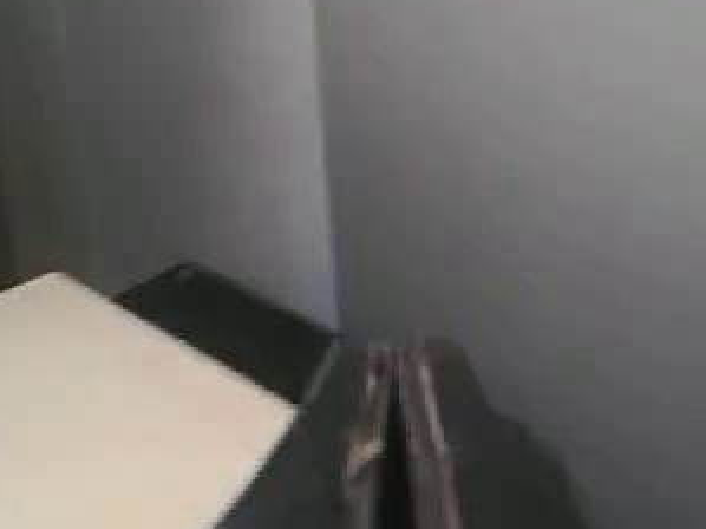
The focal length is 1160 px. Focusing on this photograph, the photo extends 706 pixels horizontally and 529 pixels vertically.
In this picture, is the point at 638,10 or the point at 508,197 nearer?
the point at 638,10

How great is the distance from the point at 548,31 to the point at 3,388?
1.567 ft

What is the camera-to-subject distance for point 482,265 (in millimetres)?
747

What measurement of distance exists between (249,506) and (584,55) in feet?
1.834

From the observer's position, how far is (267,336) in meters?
0.948

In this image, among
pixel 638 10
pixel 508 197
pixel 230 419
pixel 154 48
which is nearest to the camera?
pixel 638 10

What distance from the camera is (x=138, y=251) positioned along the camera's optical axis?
44.10 inches

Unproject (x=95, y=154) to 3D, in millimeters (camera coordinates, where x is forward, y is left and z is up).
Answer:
(1105, 242, 104)

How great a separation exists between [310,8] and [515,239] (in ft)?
0.717

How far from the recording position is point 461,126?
2.307 ft

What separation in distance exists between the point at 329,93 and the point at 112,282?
474mm

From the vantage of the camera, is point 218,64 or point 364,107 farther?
point 218,64

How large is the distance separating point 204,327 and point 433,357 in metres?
0.870

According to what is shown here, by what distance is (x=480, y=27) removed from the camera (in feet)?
2.156

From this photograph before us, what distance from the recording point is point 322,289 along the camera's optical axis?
91.8 cm

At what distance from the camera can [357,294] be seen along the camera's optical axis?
0.859m

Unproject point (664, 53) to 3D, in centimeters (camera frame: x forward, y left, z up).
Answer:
(57.7, -15.8, 10.7)

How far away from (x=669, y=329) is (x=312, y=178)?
0.311 m

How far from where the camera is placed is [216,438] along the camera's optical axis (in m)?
0.792

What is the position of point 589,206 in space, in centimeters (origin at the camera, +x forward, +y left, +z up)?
(66.0, -13.5, 3.3)

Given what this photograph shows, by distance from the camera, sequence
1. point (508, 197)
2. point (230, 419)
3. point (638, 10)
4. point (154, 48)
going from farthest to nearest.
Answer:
point (154, 48) → point (230, 419) → point (508, 197) → point (638, 10)

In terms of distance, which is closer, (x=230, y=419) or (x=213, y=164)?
(x=230, y=419)

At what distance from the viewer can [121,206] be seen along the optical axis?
1107 millimetres
